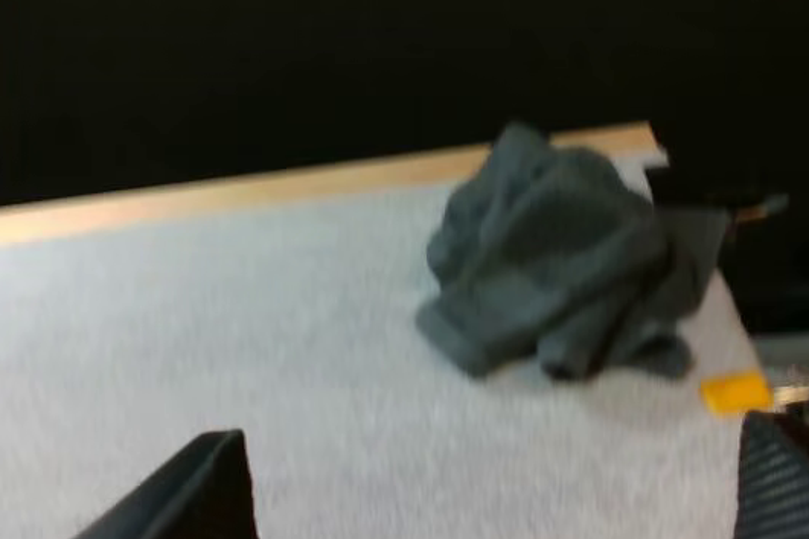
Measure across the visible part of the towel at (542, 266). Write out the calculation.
Real size: about 17.0 cm
Edge pixels: (440, 226), (677, 320)
Size in pixels = sqrt((677 - 440)^2 + (320 - 226)^2) = 255 px
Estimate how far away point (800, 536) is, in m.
0.100
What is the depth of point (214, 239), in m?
0.701
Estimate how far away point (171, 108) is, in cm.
109.7
